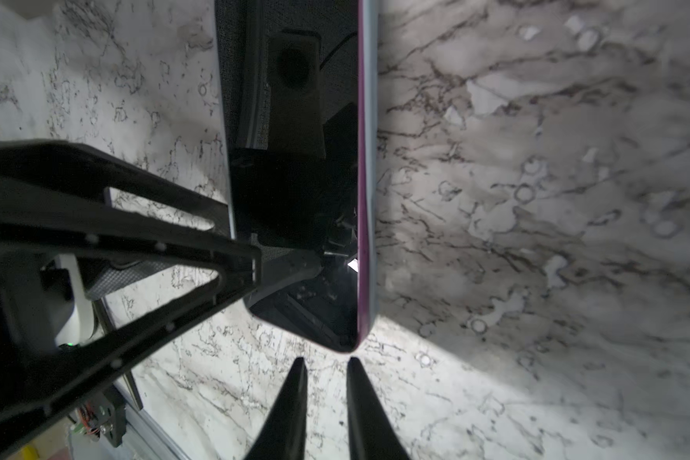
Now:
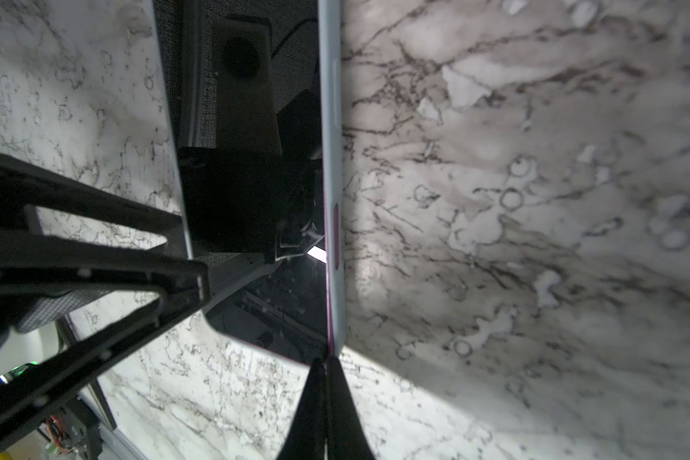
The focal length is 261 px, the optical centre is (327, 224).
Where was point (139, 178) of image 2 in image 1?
[186, 173]
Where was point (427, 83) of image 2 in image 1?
[453, 94]
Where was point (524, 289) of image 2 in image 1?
[535, 272]
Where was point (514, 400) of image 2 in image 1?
[525, 373]
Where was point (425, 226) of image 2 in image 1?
[448, 216]
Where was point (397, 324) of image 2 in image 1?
[419, 305]
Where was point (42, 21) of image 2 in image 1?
[107, 35]
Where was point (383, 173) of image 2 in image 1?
[411, 170]
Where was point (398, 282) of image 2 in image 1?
[421, 266]
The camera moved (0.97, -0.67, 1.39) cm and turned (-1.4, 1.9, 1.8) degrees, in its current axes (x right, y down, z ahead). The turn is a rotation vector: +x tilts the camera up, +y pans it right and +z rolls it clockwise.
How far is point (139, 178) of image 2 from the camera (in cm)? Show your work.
In image 1: (186, 173)
Lens distortion: small
Corrected for the turn = (186, 173) rotated by (1.4, -1.9, -1.8) degrees = (172, 170)
Parallax in x = 172 - 139 = 33 px
Pixels from centre = 172 - 327 = -155 px
Depth = (focal length × move right - pixels from centre × move ahead) / parallax = (261 × 0.97 - (-155) × 1.39) / 33 = (253.17 - (-215.45)) / 33 = 468.62 / 33 = 14.2 cm
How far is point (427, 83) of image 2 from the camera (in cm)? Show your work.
In image 1: (453, 94)
Lens distortion: small, but non-square pixels can throw off triangulation
Depth ≈ 7.3 cm
